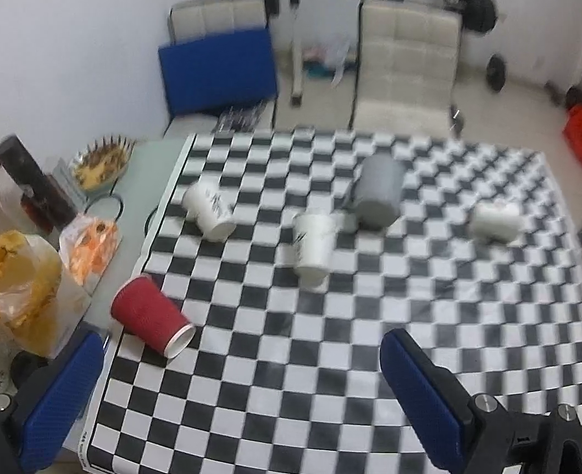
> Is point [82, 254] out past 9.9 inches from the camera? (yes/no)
yes
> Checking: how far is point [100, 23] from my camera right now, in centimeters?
69.7 centimeters
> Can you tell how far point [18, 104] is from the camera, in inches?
18.9 inches
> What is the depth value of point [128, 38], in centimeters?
86.3 centimeters
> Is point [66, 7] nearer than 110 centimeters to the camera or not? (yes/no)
yes
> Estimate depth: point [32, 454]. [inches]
2.2 inches
